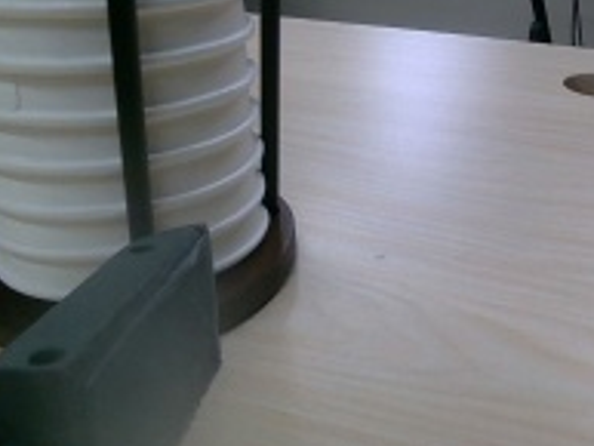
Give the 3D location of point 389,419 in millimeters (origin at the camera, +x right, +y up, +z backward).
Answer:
(25, -53, -177)

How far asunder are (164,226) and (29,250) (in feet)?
0.12

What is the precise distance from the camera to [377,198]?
28.8 centimetres

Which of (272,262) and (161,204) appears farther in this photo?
(272,262)

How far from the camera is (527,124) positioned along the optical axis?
1.140 ft

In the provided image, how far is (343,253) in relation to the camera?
0.825ft

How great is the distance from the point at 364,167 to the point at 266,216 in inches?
3.63

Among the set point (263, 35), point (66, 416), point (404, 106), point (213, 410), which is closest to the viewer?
point (66, 416)

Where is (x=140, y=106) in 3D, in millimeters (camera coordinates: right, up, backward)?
(-38, 29, -178)

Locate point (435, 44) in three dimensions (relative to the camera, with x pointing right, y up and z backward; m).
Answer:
(0.105, 0.135, -0.494)

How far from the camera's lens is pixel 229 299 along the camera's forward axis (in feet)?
0.70

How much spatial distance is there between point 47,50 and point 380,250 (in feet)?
0.42

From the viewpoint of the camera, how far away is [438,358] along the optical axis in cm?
19.6

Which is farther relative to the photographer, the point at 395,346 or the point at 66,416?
the point at 395,346

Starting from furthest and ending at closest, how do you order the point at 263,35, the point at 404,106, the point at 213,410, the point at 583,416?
the point at 404,106 > the point at 263,35 > the point at 213,410 > the point at 583,416

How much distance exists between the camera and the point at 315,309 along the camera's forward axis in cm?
22.3

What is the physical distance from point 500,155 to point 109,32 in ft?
0.68

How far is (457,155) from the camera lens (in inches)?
12.59

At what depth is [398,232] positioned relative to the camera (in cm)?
26.1

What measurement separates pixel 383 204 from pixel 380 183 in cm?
2.0

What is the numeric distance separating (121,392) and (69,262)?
135 millimetres

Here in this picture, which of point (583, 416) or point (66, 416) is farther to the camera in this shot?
point (583, 416)

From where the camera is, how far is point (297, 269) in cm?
24.5
